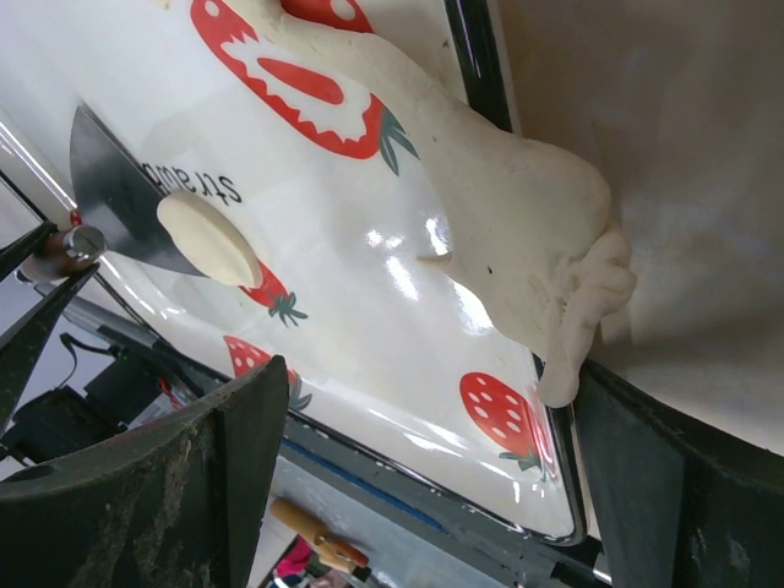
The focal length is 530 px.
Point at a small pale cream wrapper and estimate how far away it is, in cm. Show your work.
Position in the image: (208, 239)
Edge pixels: (165, 197), (255, 287)
Span in the image = √((255 − 165)² + (287 − 197)²) = 127 px
Physical span ≈ 5.1 cm
Distance from the camera = focal length × physical span / span in the image = 530 × 5.1 / 127 = 21.3 cm
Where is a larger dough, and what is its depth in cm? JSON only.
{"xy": [524, 221], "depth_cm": 9.0}
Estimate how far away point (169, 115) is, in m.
0.175
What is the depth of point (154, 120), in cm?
18.4
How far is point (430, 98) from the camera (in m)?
0.091
